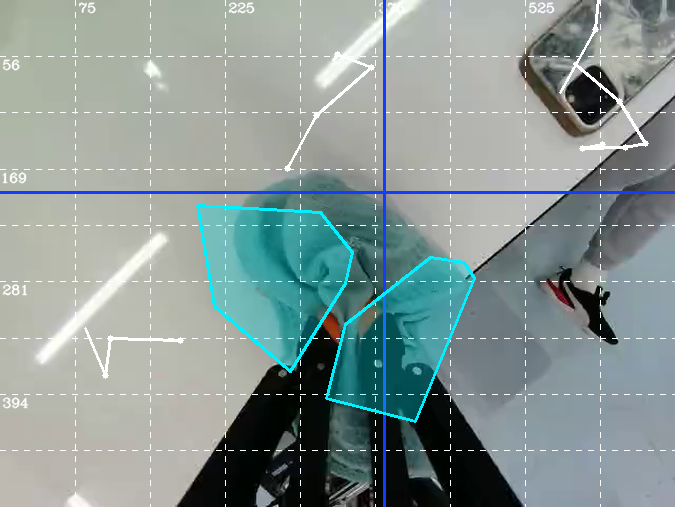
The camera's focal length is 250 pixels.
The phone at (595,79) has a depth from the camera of 17.6 cm.
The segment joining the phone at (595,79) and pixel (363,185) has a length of 18.5 cm.
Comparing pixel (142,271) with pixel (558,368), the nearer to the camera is pixel (142,271).
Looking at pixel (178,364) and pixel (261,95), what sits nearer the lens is pixel (261,95).
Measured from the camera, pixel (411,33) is 18.4 cm away.
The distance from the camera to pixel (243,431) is 9.7 cm.
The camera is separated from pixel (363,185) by 20.0 cm.
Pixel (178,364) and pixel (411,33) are 32.9 cm apart.
